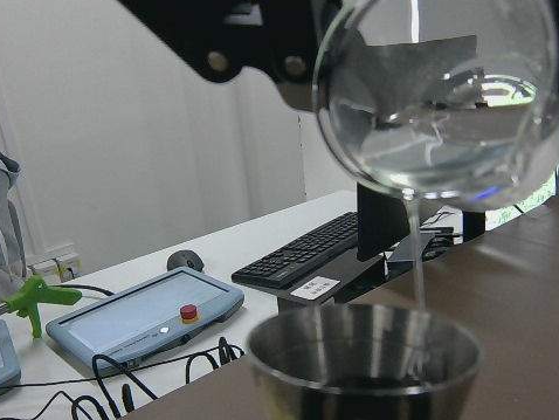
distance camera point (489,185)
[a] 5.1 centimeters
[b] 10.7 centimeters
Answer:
[b] 10.7 centimeters
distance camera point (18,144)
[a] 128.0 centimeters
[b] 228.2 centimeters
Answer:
[b] 228.2 centimeters
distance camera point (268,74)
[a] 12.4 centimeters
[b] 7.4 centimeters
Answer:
[a] 12.4 centimeters
